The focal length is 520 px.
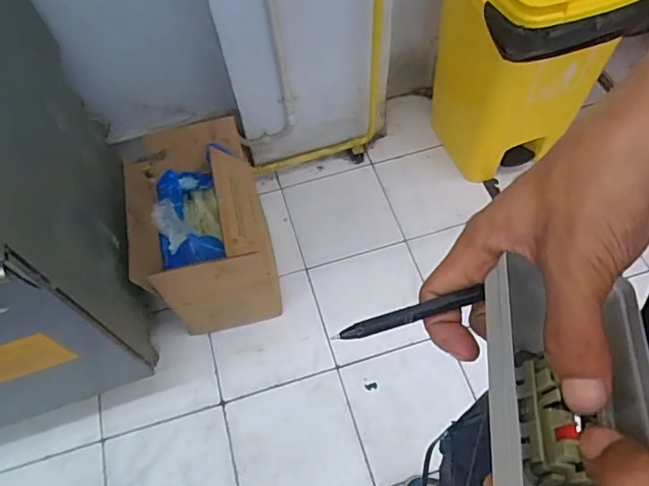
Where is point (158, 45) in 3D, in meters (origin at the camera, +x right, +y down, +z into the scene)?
(-0.419, -0.498, 1.304)

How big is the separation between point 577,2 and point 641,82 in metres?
1.02

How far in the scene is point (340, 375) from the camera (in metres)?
1.28

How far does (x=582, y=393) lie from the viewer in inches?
7.35

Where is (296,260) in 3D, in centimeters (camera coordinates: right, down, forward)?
(-7.9, 5.1, 147.4)

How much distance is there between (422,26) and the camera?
152.9cm

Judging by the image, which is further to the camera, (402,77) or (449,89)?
(402,77)

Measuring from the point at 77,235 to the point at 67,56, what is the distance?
1.866ft

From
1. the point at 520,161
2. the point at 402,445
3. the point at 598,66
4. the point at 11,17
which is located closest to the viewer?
the point at 11,17

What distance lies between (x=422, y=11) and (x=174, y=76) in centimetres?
72.1

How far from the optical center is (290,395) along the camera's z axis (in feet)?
4.21

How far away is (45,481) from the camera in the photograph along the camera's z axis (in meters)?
1.21

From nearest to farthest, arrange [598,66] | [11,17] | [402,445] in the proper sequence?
[11,17] < [402,445] < [598,66]

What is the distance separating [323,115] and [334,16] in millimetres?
303

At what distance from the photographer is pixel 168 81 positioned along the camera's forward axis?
1411mm

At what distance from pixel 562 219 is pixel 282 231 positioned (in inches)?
53.51

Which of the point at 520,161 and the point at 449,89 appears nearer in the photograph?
the point at 449,89

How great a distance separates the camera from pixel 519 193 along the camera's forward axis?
0.21 meters

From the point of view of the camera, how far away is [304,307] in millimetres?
1399

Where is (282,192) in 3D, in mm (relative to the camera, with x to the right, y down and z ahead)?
(-131, -155, 1596)

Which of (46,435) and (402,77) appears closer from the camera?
(46,435)

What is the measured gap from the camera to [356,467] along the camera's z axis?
1.19 metres

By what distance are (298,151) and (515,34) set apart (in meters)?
0.73
